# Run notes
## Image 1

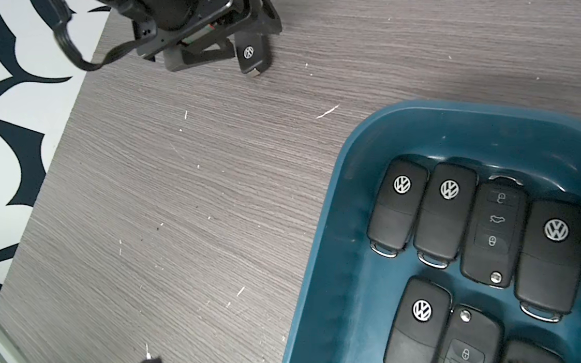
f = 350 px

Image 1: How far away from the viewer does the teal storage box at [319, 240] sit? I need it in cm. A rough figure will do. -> 23 centimeters.
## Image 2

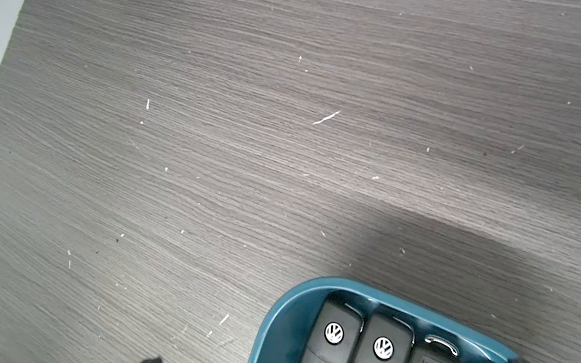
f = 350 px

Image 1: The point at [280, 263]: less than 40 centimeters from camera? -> Yes.
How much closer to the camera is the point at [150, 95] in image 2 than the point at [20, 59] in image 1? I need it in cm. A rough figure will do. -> 20 centimeters.
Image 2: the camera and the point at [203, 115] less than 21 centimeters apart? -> No.
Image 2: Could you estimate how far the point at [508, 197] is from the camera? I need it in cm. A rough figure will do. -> 21 centimeters.
